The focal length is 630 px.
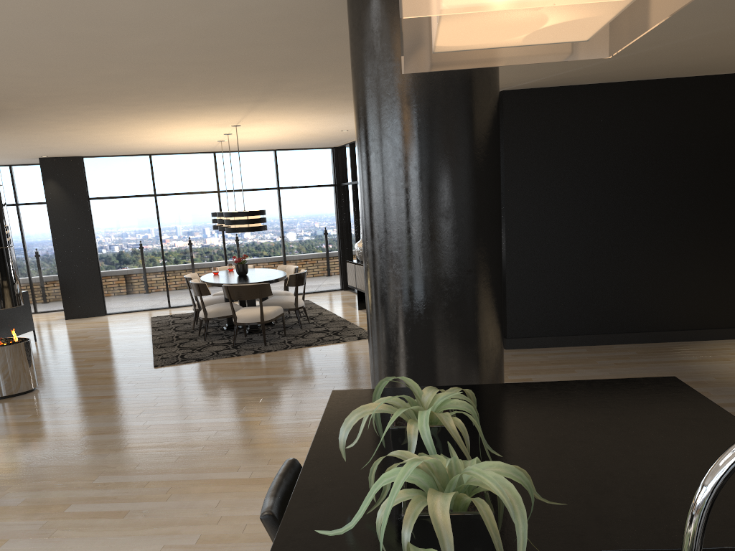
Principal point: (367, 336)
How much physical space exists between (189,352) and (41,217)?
19.8ft

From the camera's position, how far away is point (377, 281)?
3146 millimetres

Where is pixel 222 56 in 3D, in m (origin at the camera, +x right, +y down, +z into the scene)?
(-0.99, -1.91, 4.31)

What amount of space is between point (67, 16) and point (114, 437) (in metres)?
3.06

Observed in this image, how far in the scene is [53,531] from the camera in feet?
11.8

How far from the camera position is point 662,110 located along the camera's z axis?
21.1ft

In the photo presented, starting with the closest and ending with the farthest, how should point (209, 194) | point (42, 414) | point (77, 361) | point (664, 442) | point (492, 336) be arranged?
point (664, 442), point (492, 336), point (42, 414), point (77, 361), point (209, 194)

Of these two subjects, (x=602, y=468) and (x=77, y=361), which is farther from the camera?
(x=77, y=361)

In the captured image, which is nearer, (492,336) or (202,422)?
(492,336)

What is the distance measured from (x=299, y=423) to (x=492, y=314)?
2258 millimetres

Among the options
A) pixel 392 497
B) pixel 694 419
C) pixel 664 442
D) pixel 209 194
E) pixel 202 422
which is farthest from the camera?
pixel 209 194

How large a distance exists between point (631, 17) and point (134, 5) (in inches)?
103

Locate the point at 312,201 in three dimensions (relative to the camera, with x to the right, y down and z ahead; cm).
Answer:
(-105, -258, 1210)

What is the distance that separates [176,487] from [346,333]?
4533mm

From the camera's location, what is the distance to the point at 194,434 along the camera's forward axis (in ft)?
16.4

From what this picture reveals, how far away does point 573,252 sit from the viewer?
6.80 metres

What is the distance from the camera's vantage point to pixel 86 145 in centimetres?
911

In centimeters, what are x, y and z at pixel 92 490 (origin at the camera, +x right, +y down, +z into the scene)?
(-178, 100, 409)

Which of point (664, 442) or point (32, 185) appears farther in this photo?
point (32, 185)

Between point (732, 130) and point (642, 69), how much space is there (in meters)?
1.37

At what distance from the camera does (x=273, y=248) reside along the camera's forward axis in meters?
12.0

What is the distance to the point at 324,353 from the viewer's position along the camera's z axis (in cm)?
741

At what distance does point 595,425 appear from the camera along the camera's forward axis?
176cm
